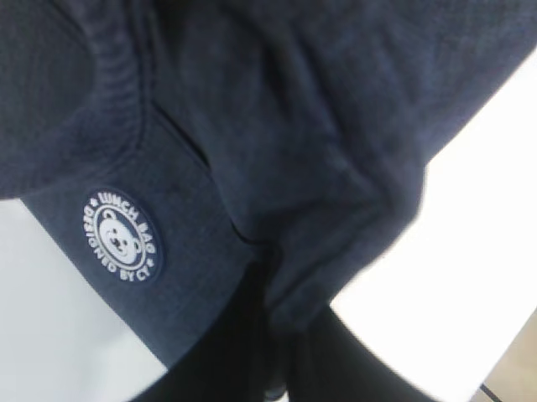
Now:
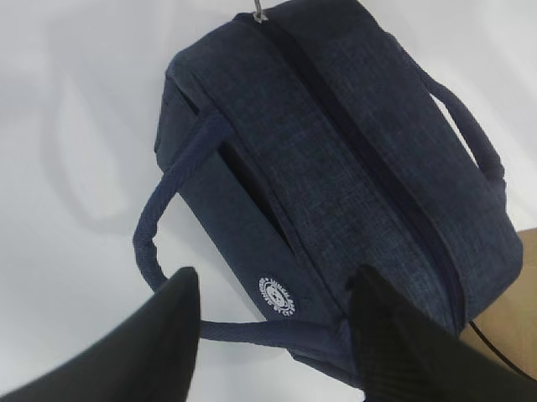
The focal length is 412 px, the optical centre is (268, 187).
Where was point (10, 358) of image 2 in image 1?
out of view
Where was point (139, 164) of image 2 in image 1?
out of view
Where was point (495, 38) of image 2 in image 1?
out of view
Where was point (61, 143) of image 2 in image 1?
out of view
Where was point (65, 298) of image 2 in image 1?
out of view
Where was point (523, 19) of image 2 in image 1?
out of view
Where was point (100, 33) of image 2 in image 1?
out of view
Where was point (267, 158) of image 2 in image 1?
out of view
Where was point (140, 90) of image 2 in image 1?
out of view
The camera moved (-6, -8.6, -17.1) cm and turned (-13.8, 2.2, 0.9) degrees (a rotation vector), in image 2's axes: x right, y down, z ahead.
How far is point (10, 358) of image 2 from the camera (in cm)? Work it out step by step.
In image 1: out of view, so can't triangulate
Estimated depth ≈ 32.5 cm
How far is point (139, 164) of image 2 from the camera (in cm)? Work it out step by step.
In image 1: out of view, so can't triangulate
Estimated depth ≈ 36.4 cm
